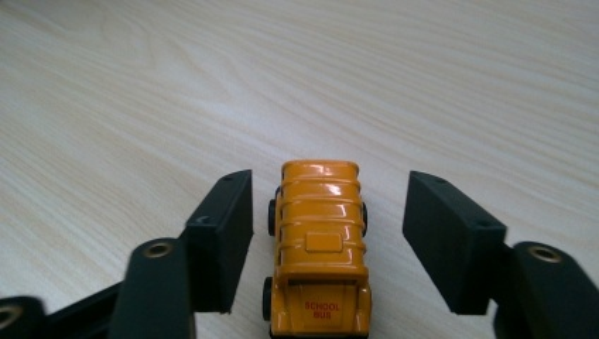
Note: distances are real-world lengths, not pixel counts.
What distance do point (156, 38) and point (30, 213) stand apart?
127mm

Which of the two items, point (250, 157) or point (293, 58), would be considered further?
point (293, 58)

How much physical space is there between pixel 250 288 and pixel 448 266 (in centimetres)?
8.3

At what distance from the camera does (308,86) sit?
0.607ft

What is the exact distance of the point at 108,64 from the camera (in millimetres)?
190

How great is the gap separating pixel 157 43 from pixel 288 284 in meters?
0.188

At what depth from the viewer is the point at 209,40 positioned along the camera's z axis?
203mm

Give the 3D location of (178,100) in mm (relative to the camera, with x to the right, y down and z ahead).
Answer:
(-70, -40, 177)

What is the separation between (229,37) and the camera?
0.674 feet

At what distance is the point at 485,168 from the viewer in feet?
0.524

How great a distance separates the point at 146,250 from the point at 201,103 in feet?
0.418

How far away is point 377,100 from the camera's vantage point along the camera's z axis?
0.181m

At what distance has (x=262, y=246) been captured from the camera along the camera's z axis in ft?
0.451

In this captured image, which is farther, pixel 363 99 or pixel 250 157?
pixel 363 99

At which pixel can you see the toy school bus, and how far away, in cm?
(321, 245), 8.4 cm

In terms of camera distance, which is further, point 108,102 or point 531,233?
point 108,102

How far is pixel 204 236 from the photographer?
0.218ft

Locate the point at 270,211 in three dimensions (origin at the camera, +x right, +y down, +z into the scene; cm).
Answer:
(-1.0, 1.5, 11.3)
